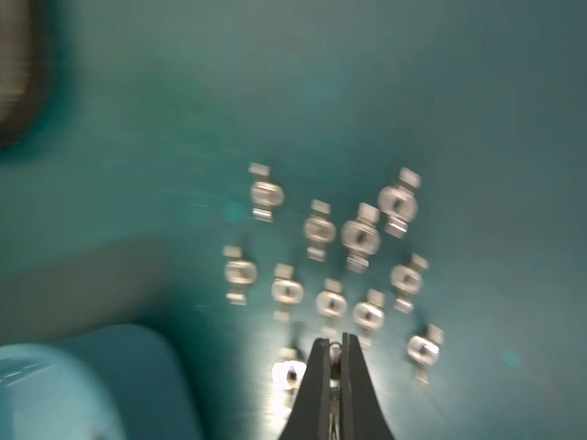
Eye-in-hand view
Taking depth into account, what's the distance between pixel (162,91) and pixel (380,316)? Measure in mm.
236
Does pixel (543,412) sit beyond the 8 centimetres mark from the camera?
yes
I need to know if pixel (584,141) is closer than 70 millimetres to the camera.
no
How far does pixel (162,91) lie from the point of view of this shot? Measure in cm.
21.1
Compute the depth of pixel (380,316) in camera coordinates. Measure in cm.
16.8
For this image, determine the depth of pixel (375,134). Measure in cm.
18.4
